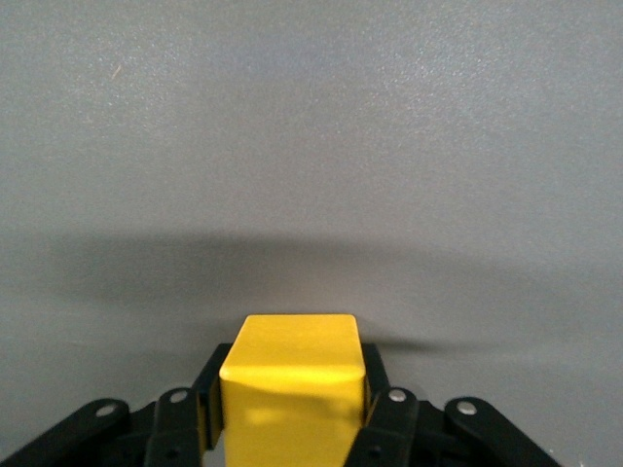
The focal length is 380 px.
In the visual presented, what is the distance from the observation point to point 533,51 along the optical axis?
154mm

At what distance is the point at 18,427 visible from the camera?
0.19 m

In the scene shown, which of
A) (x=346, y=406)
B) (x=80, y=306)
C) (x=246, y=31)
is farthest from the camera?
(x=80, y=306)

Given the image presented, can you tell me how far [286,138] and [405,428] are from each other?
0.12 meters

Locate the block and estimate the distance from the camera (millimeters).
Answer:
(292, 383), 125 millimeters

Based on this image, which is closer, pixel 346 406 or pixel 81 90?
pixel 346 406

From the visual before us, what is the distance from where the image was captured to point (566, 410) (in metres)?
0.18

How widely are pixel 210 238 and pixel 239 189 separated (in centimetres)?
2.6

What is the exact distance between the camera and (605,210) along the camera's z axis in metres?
0.16

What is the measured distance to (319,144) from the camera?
16.2cm

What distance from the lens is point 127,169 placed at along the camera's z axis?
0.544ft

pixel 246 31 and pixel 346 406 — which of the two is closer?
pixel 346 406

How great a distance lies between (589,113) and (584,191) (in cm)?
3.3

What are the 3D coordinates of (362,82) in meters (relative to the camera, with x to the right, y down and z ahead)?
(0.020, -0.064, 0.158)

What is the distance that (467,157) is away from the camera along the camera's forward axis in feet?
0.53

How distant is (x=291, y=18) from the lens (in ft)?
0.51

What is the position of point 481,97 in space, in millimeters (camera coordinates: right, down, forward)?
(70, -58, 157)

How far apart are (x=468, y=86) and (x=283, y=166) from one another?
0.09m
